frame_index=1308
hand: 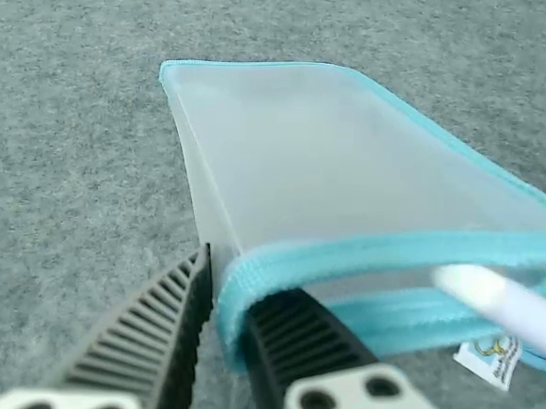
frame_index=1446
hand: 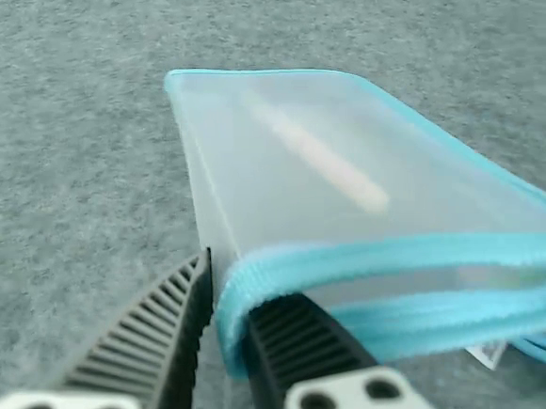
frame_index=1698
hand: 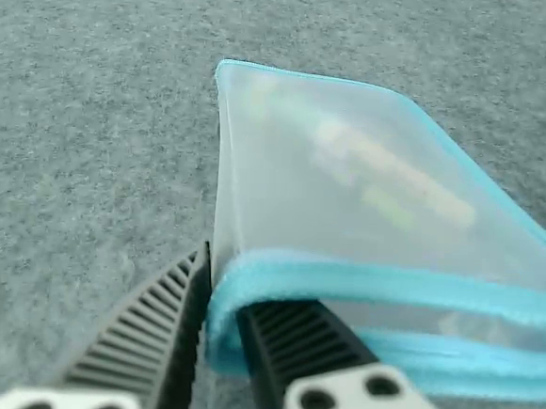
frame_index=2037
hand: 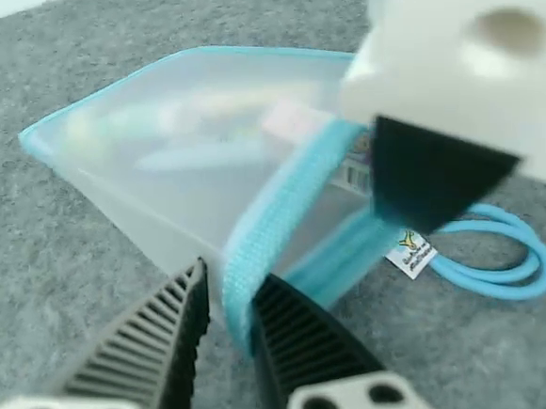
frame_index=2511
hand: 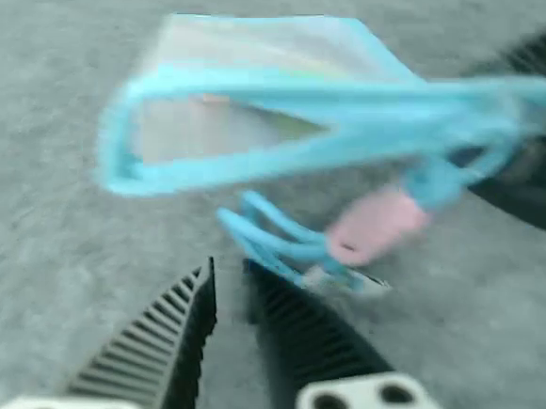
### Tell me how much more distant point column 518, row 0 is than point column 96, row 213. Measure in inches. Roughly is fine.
around 2 inches

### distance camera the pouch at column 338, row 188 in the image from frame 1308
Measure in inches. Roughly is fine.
around 8 inches

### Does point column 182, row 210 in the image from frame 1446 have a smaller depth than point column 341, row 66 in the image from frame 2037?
yes

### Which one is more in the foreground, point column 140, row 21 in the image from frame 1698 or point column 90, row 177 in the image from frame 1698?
point column 90, row 177 in the image from frame 1698

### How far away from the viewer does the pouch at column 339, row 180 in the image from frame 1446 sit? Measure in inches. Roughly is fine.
around 8 inches

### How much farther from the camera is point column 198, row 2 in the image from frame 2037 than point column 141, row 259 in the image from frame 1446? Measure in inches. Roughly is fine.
5 inches

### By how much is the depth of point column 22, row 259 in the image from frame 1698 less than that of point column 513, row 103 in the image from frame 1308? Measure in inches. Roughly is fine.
4 inches

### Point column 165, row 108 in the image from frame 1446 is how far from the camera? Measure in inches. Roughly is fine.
around 10 inches

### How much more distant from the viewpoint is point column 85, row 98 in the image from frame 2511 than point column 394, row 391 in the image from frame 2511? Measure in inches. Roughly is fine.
around 7 inches

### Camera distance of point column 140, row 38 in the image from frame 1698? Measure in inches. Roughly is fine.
around 11 inches

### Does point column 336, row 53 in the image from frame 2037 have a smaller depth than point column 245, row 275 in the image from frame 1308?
no

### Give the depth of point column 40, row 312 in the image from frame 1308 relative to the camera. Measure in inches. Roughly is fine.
around 7 inches

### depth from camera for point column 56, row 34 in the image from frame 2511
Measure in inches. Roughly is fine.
around 12 inches

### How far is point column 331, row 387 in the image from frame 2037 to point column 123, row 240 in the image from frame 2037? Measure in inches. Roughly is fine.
around 6 inches

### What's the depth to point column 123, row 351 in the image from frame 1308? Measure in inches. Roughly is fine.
around 3 inches

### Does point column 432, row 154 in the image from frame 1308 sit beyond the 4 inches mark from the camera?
yes

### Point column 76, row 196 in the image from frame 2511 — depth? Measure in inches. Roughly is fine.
around 9 inches

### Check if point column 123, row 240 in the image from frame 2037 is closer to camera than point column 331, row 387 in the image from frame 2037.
no

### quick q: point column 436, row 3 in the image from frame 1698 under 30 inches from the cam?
yes

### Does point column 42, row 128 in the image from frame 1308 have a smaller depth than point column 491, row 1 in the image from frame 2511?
yes

